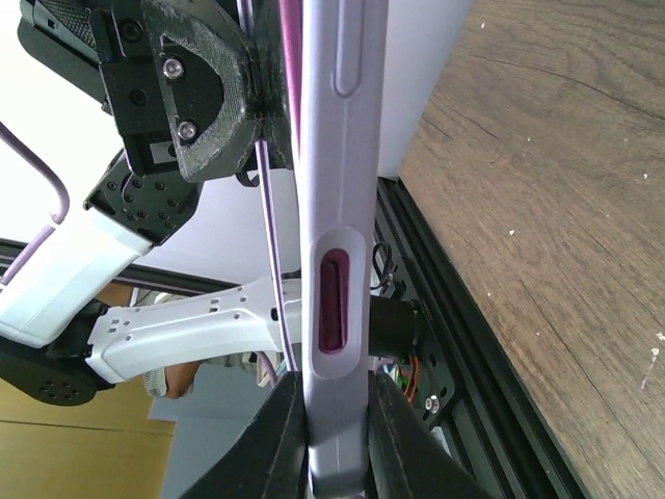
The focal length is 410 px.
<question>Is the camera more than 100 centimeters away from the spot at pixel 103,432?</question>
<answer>yes</answer>
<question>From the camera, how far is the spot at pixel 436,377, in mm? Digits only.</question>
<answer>371</answer>
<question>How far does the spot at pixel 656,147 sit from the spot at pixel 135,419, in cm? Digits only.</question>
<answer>348.7</answer>
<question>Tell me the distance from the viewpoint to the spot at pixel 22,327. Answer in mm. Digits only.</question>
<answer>335</answer>
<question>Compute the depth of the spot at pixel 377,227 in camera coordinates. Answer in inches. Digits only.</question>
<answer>23.9</answer>
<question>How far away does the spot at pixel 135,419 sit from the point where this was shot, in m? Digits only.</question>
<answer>3.004</answer>
